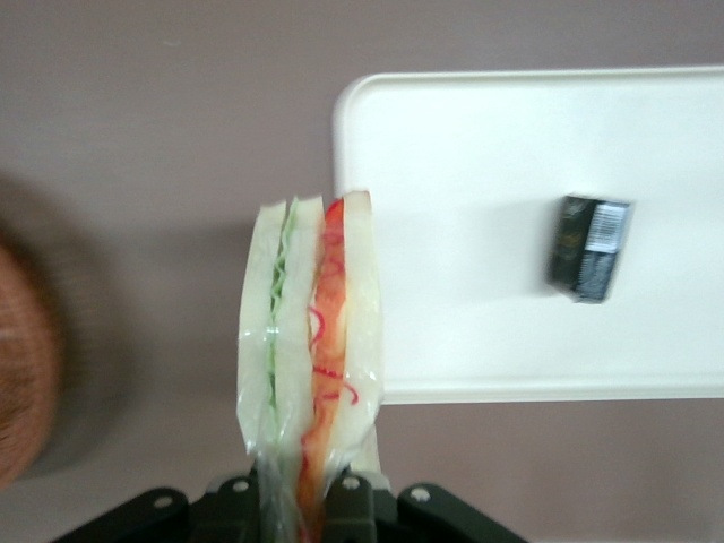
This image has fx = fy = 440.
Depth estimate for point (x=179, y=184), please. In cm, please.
About 34.8cm
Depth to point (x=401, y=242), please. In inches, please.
About 14.1in
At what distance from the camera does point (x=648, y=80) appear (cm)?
About 32.8cm
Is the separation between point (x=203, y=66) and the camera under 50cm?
Yes
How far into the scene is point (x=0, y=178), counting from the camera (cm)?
About 34.7cm
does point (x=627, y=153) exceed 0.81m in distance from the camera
No
